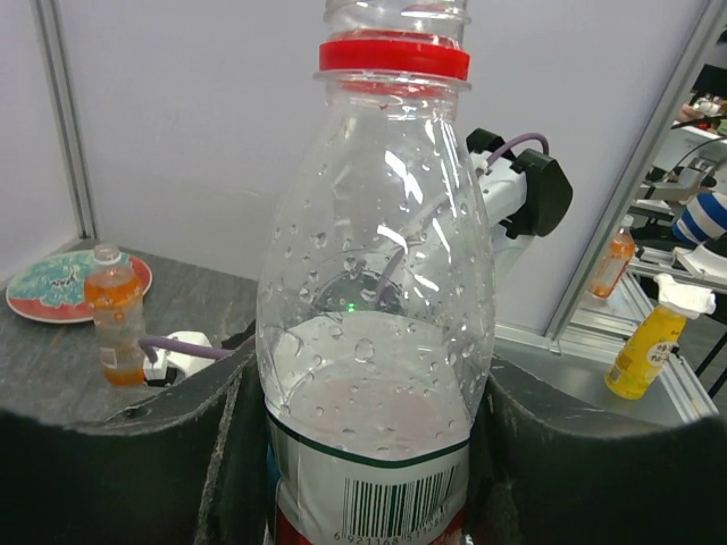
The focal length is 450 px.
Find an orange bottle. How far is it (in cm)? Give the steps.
Position in the image: (615, 263)
Endpoints: (597, 297), (630, 233)
Span in pixels = sqrt((630 - 597)**2 + (297 - 233)**2) = 72 px
Actual span ~ 17.0 cm
Distance = focal length * actual span / span in pixels = 450 * 17.0 / 72 = 106.2 cm
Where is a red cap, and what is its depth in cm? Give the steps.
Position in the image: (400, 56)
Endpoints: (319, 52), (468, 62)
Span in pixels = sqrt((468 - 319)**2 + (62 - 52)**2) = 149 px
Actual span ~ 2.8 cm
Distance = focal length * actual span / span in pixels = 450 * 2.8 / 149 = 8.5 cm
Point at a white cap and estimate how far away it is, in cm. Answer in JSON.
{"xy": [690, 301], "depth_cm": 69.0}
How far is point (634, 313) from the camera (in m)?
1.04
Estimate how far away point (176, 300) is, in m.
0.82
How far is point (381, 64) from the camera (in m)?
0.08
